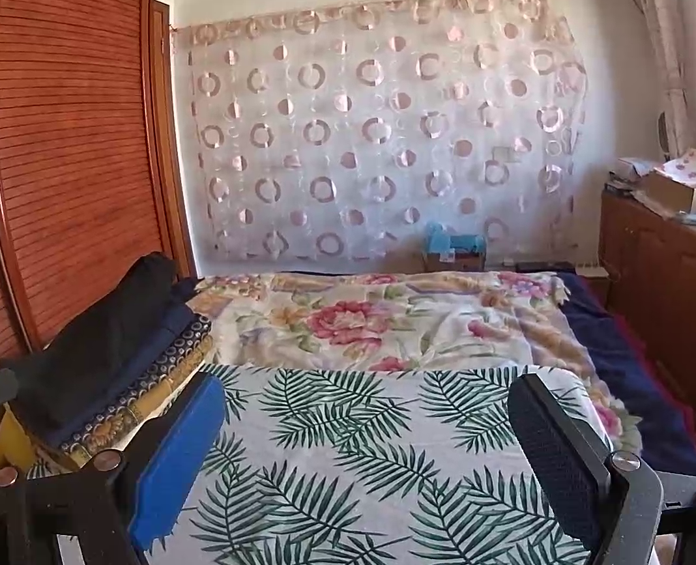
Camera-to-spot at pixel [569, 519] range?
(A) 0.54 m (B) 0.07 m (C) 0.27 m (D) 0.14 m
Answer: (B) 0.07 m
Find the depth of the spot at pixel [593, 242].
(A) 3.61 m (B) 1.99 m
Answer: (B) 1.99 m
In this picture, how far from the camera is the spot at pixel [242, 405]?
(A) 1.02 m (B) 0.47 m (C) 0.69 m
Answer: (B) 0.47 m
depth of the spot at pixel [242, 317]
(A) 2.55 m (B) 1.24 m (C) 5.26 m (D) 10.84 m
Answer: (B) 1.24 m
